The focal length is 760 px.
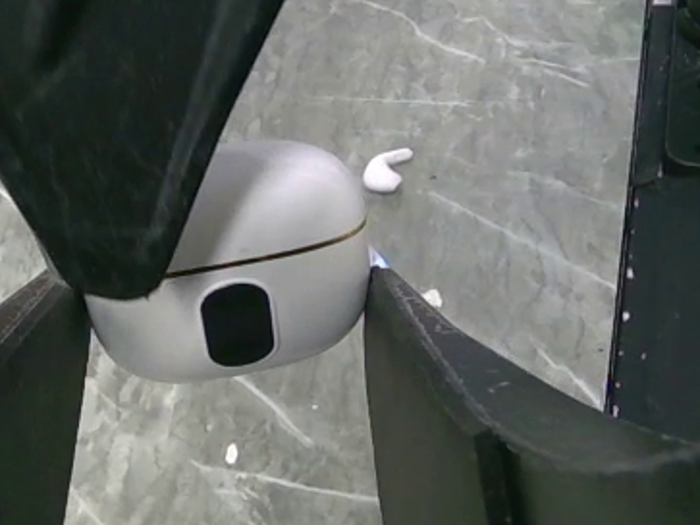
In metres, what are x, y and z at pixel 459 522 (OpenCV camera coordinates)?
(0.011, 0.027, 0.084)

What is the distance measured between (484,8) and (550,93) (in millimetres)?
77

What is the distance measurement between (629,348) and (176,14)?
0.268 m

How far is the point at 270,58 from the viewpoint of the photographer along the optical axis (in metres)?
0.434

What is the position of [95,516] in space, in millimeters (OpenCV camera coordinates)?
(-101, 100, 298)

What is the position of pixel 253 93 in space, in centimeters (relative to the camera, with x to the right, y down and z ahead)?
(-5.5, -9.6, 42.0)

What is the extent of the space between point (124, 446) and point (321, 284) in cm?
21.2

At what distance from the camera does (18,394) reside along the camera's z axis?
0.096m

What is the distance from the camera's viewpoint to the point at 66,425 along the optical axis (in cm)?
12.1

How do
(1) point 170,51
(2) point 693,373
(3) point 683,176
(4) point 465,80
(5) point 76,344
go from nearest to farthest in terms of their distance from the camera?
(1) point 170,51 → (5) point 76,344 → (2) point 693,373 → (3) point 683,176 → (4) point 465,80

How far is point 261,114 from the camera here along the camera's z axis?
0.410 metres

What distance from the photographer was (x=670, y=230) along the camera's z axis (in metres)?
0.336

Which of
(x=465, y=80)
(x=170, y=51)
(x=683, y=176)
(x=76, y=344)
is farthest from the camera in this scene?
(x=465, y=80)

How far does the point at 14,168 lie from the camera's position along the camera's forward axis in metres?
0.087

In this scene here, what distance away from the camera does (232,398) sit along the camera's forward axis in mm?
319

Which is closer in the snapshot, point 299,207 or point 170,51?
point 170,51

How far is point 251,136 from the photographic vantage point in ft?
1.315

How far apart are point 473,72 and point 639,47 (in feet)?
0.278

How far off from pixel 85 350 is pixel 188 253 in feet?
0.091

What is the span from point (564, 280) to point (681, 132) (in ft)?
0.302

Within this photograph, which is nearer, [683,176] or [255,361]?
[255,361]

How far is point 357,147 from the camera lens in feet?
1.272

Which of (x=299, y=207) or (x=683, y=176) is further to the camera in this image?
(x=683, y=176)
